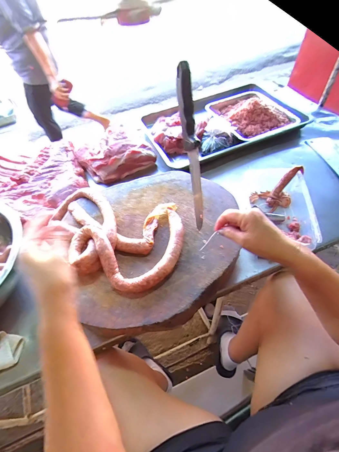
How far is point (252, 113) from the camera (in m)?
0.91
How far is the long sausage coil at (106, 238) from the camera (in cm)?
52.0
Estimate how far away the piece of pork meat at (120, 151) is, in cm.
83.6
